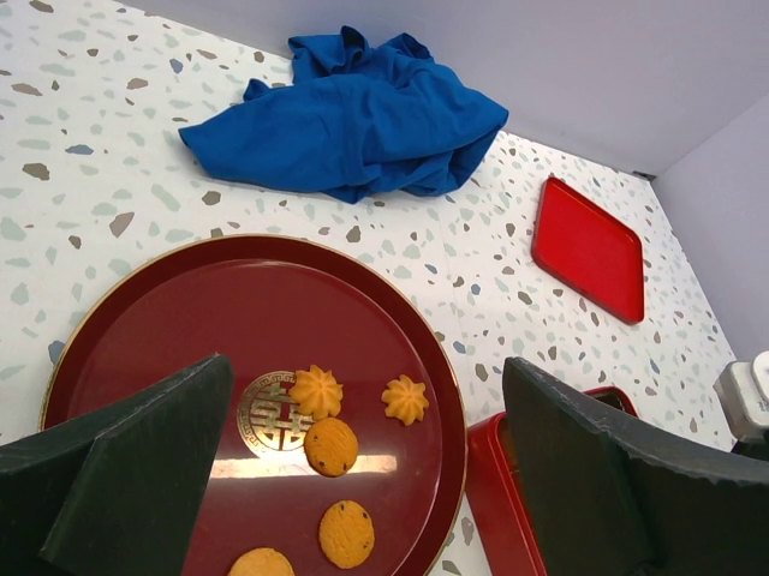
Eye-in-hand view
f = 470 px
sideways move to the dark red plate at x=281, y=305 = Left by 9 cm.
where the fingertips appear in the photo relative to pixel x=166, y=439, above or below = Above.
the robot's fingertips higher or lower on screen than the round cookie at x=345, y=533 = Higher.
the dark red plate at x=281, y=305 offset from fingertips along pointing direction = 18 cm.
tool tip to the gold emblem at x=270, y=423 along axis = 8 cm.
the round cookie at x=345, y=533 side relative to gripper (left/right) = Left.
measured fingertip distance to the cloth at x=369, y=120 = 36 cm.
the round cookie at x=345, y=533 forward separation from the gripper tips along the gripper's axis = 1 cm.
